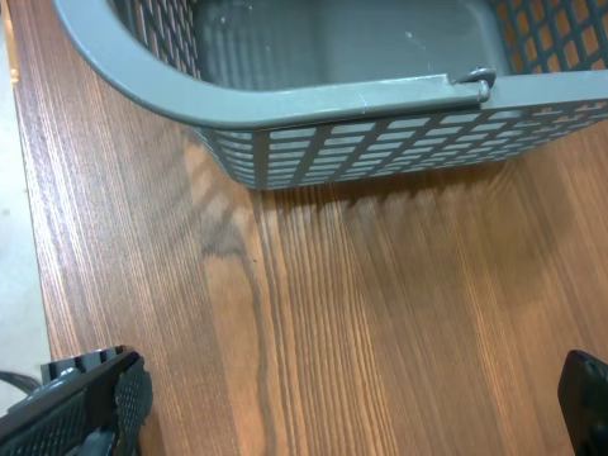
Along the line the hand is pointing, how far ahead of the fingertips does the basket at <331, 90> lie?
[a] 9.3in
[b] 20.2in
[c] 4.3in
[c] 4.3in

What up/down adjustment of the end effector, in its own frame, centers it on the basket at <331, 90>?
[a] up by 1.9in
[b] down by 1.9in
[a] up by 1.9in

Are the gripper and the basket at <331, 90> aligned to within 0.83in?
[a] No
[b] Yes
[a] No

